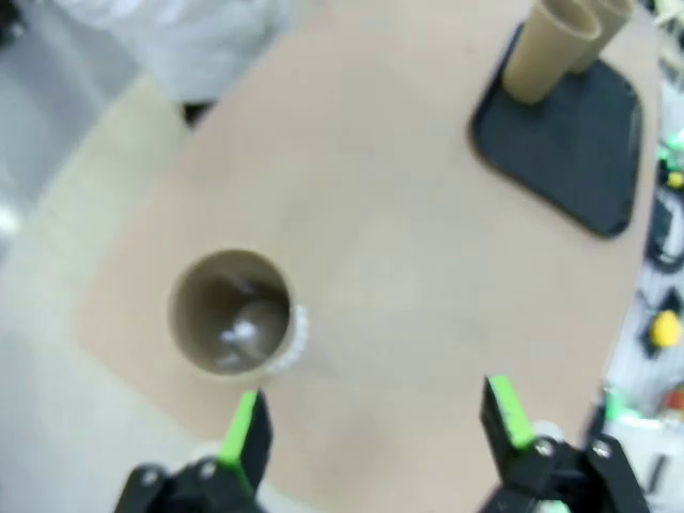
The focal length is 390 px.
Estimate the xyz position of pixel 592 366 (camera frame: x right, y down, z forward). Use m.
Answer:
(0.301, 0.124, 0.391)

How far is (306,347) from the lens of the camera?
387 millimetres

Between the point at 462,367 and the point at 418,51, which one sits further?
the point at 418,51

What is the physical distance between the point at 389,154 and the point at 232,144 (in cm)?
18.7

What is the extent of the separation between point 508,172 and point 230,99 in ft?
1.184

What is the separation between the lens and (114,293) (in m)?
0.392

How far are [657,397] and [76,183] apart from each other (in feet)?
6.508

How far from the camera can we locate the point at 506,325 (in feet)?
1.317

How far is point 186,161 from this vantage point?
1.432 feet

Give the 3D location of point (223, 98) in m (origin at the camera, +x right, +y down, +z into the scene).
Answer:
(-0.153, -0.213, 0.462)

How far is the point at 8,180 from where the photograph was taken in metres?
1.359

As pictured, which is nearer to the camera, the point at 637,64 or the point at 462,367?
the point at 462,367

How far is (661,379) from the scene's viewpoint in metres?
0.520

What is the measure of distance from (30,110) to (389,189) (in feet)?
6.957

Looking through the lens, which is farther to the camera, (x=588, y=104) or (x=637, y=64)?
(x=637, y=64)

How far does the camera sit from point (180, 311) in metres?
0.247

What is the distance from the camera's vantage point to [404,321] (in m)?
0.398

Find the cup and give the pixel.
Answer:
(232, 313)
